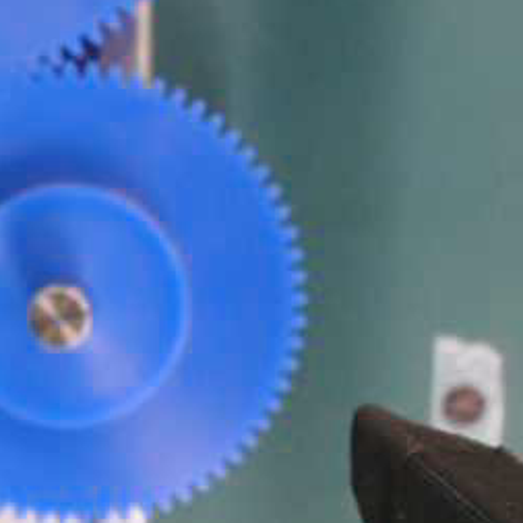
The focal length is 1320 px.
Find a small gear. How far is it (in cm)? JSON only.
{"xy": [73, 294], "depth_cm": 25.8}
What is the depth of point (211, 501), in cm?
34.7
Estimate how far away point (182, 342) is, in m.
0.28
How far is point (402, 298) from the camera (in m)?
0.34
